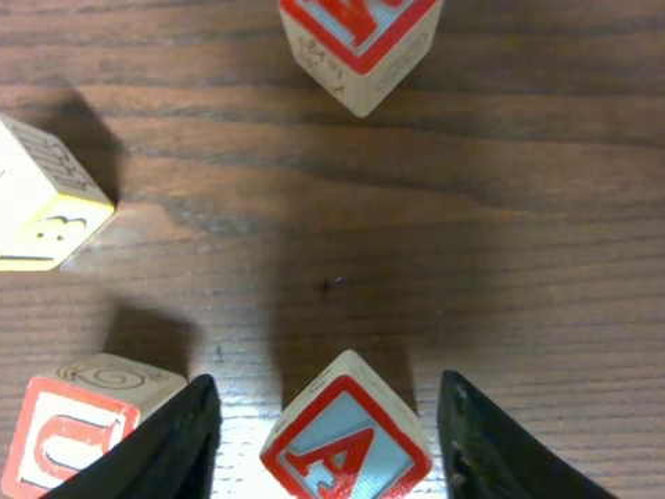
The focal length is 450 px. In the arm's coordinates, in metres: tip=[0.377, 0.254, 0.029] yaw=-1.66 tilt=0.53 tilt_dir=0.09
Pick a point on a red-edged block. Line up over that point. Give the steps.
Red-edged block: at (347, 448)
Spot straight below the gripper: (322, 404)
Gap right in the picture ≈ 0.006 m
Gap up in the picture ≈ -0.010 m
Picture right, in the arm's axes = (cos(yaw), sin(yaw)) = (cos(-1.66), sin(-1.66)) = (-0.089, -0.996)
Picture up, in the arm's axes = (-sin(yaw), cos(yaw)) = (0.996, -0.089)
Move = gap right × picture right + gap up × picture up = 0.006 × (-0.089, -0.996) + (-0.010) × (0.996, -0.089) = (-0.010, -0.005) m
Goal = tip + move = (0.377, 0.254) + (-0.010, -0.005) = (0.367, 0.249) m
Distance to move = √((-0.010)² + (-0.005)²) = 0.011 m
Lined up before moving (within 0.02 m)? 0.011 < 0.02, so yes
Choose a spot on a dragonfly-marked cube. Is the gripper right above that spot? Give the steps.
Dragonfly-marked cube: at (17, 203)
Spot straight below the gripper: (322, 404)
Gap right in the picture ≈ -0.077 m
Gap up in the picture ≈ 0.046 m
Picture right, in the arm's axes = (cos(yaw), sin(yaw)) = (cos(-1.66), sin(-1.66)) = (-0.089, -0.996)
Picture up, in the arm's axes = (-sin(yaw), cos(yaw)) = (0.996, -0.089)
Move = gap right × picture right + gap up × picture up = -0.077 × (-0.089, -0.996) + 0.046 × (0.996, -0.089) = (0.053, 0.073) m
Goal = tip + move = (0.377, 0.254) + (0.053, 0.073) = (0.430, 0.327) m
Distance to move = √(0.053² + 0.073²) = 0.090 m
Lined up (within 0.02 m)? 0.090 ≥ 0.02, so no
